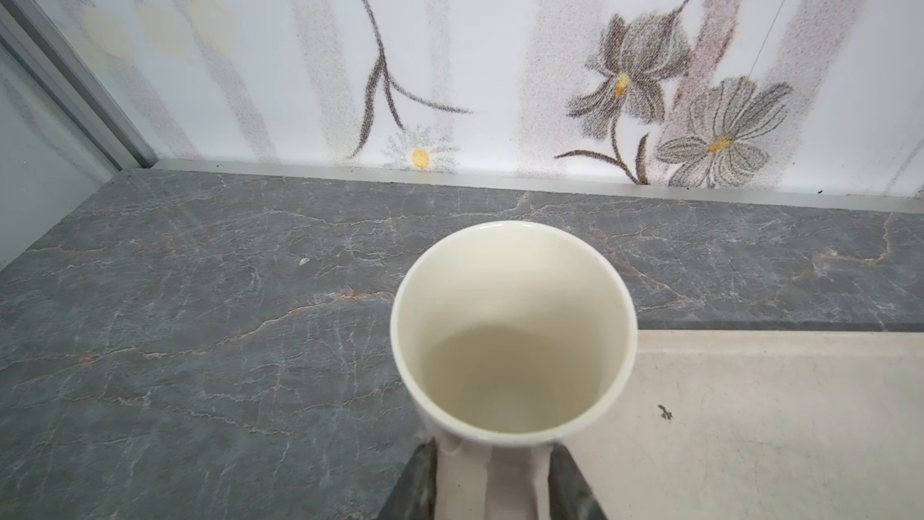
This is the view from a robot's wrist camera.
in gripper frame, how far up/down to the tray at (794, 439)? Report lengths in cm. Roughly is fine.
Down by 7 cm.

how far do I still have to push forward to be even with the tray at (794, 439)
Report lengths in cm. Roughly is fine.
6 cm.

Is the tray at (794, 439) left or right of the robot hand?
Right.

